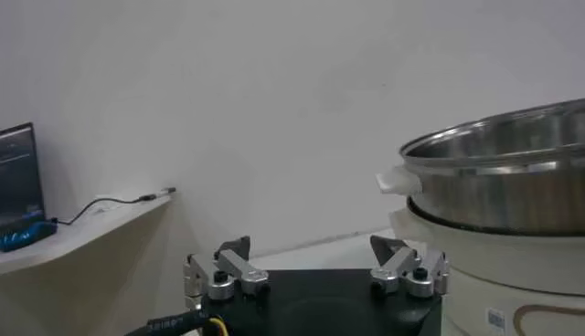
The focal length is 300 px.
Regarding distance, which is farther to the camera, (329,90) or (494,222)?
(329,90)

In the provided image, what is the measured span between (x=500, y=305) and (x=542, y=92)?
1.836 feet

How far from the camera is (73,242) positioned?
18.65 inches

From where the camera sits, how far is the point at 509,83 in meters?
0.634

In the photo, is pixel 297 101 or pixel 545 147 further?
pixel 297 101

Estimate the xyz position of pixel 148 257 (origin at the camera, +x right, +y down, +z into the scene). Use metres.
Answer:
(-0.381, 0.226, 0.774)

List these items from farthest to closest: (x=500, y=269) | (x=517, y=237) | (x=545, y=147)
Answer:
(x=545, y=147) → (x=500, y=269) → (x=517, y=237)

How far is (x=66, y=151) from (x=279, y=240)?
579 mm

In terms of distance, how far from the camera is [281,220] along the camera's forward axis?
2.393 feet

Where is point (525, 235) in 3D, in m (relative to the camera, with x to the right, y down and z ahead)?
(0.192, 0.054, 0.249)

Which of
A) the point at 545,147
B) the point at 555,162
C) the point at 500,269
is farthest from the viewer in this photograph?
the point at 545,147

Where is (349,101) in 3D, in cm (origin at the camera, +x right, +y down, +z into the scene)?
(12.1, -15.4, 67.1)

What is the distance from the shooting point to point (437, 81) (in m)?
0.647

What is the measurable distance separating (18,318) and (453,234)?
3.710 feet

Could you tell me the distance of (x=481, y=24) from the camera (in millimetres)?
616

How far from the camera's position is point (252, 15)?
2.147ft

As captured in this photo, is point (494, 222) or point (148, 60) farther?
point (148, 60)

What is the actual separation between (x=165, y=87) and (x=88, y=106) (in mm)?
205

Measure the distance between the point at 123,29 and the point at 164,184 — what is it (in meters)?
0.370

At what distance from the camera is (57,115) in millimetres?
732

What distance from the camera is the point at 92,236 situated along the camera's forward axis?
509mm

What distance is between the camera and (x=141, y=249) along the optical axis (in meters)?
0.771

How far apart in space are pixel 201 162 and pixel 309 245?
327 mm
